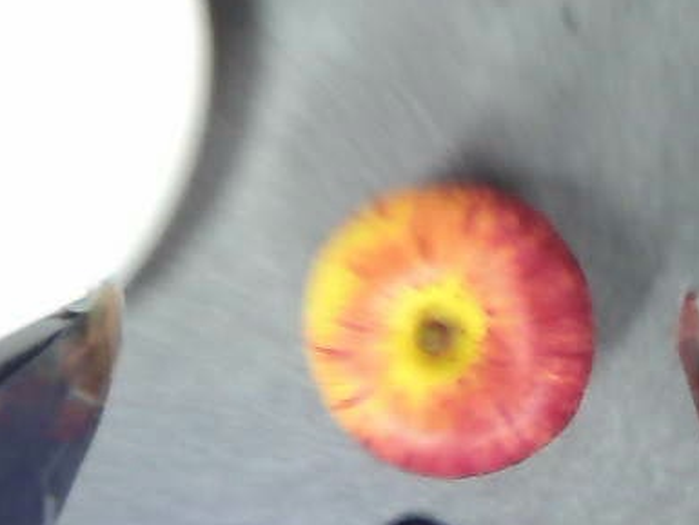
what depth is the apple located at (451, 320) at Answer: Approx. 18.9 centimeters.
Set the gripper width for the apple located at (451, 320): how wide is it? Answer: Approx. 6.7 centimeters.
